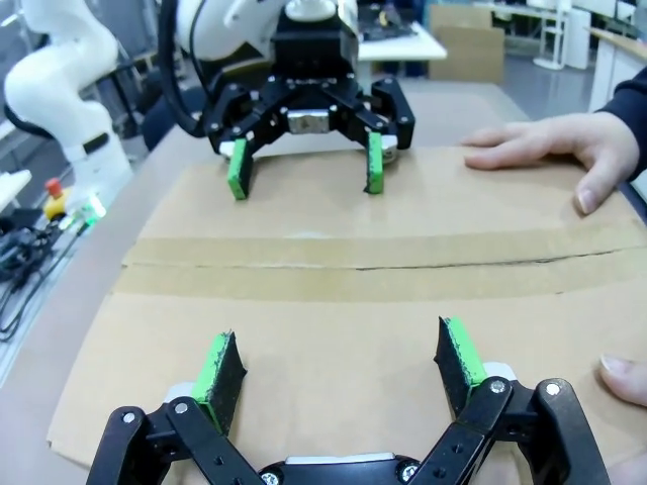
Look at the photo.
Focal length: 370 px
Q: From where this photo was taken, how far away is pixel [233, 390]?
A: 12.9 cm.
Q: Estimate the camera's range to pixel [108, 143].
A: 58.0 cm.
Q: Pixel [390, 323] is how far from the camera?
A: 16.5 cm.
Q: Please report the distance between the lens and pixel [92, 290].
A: 35.3 cm.
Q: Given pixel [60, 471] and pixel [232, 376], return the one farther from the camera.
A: Pixel [60, 471].
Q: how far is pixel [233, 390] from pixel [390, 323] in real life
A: 7.6 cm.
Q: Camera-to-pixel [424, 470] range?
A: 6.8 cm.
